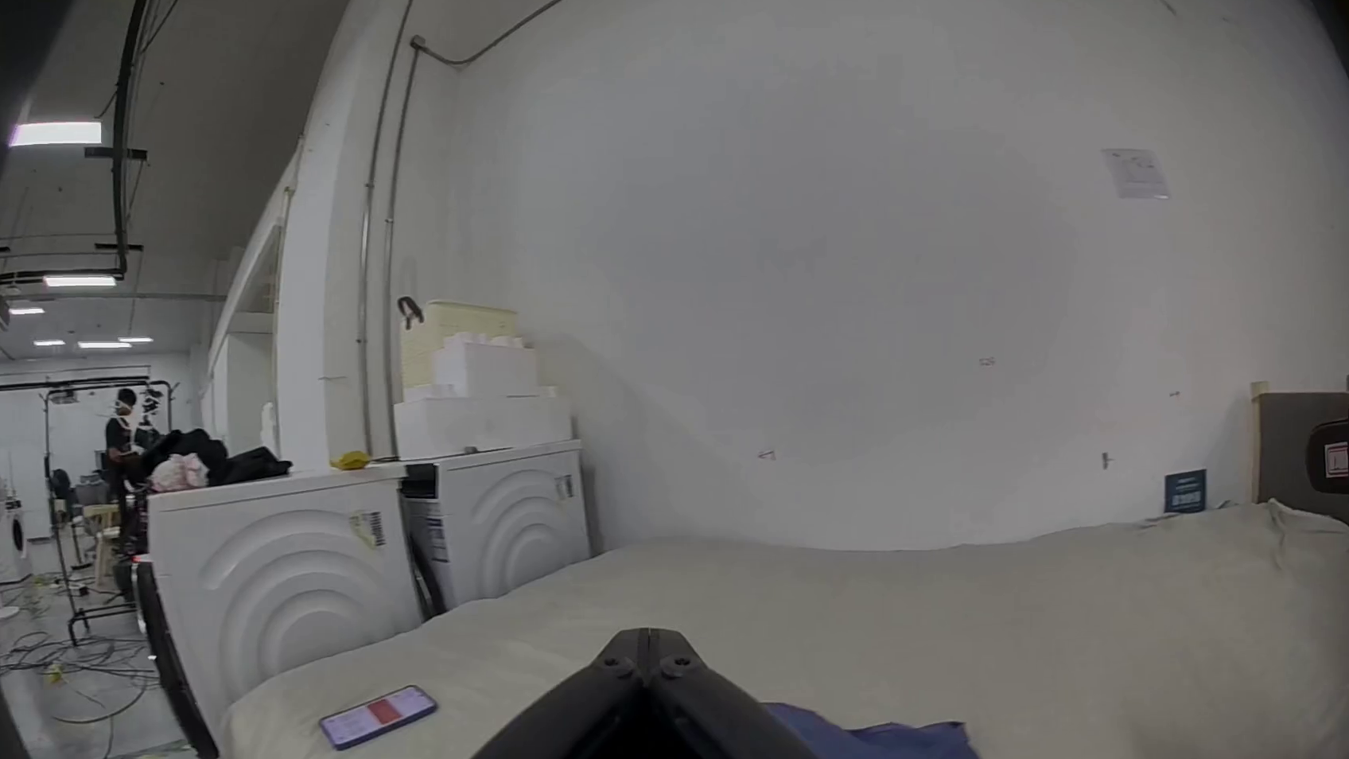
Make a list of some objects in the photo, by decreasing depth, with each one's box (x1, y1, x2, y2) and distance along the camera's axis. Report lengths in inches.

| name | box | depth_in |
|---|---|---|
| yellow object | [395, 300, 517, 391] | 51.6 |
| white foam block | [432, 336, 539, 398] | 45.5 |
| white washing machine | [403, 440, 590, 609] | 44.0 |
| white foam block | [394, 395, 572, 461] | 40.8 |
| smartphone | [320, 685, 437, 750] | 16.8 |

